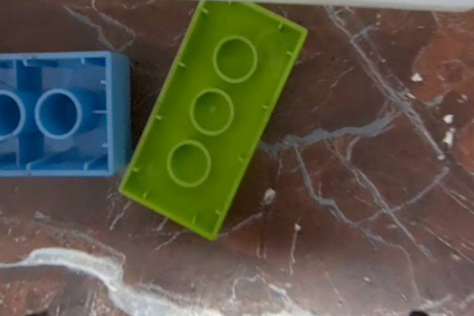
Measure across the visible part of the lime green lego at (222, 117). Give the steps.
Physical size: about 3.2 cm
Opposite edges: (162, 90), (261, 134)
Size in the image = sqrt((261 - 162)^2 + (134 - 90)^2) = 108 px
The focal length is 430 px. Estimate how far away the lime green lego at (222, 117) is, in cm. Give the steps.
Depth = focal length * physical size / size in the image = 430 * 3.2 / 108 = 12.7 cm
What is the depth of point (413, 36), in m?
0.133
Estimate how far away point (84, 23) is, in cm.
13.9
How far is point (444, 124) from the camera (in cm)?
13.4
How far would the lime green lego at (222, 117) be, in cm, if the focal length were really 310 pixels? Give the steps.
Depth = focal length * physical size / size in the image = 310 * 3.2 / 108 = 9.2 cm
